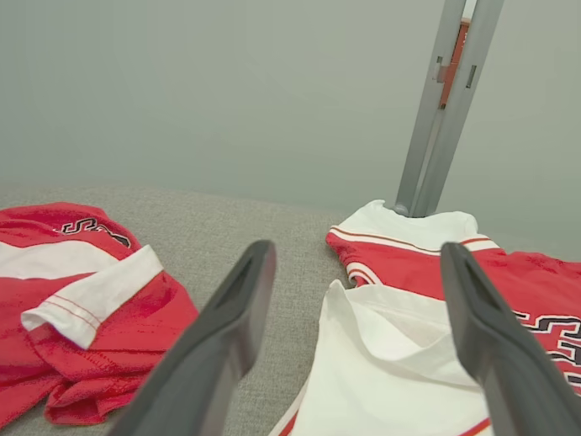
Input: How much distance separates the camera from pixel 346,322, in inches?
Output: 9.1 in
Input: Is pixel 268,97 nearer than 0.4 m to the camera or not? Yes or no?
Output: no
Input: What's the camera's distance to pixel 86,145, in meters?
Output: 0.750 m
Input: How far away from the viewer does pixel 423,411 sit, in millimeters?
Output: 199 mm
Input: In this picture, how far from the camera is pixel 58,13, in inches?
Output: 25.6 in
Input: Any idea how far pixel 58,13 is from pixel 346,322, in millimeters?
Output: 667 mm
